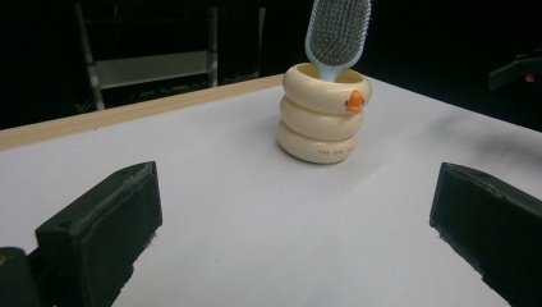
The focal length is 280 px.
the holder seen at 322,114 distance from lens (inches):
12
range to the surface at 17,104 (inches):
36
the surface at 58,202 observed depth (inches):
9
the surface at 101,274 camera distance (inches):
2
